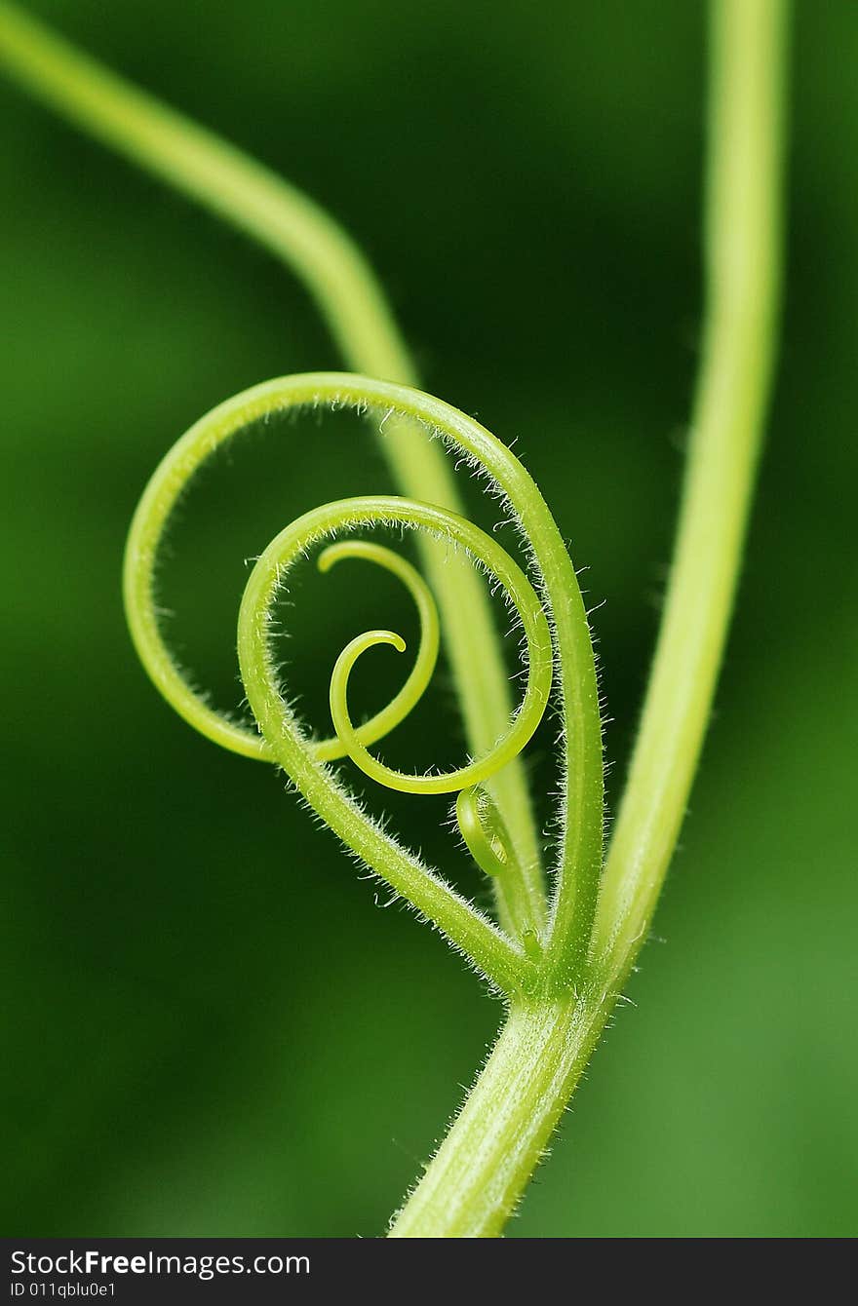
distance from camera to the curled tendril spiral located at (x=349, y=740)?
(A) 27.8 cm
(B) 14.1 cm
(C) 7.2 cm
Answer: B
What's the curled tendril spiral located at (x=349, y=740)'s width?
(A) 5.3 cm
(B) 1.2 cm
(C) 2.6 cm
Answer: C
Measure the curled tendril spiral located at (x=349, y=740) for me, longest side.
(A) 4.2 cm
(B) 6.4 cm
Answer: A
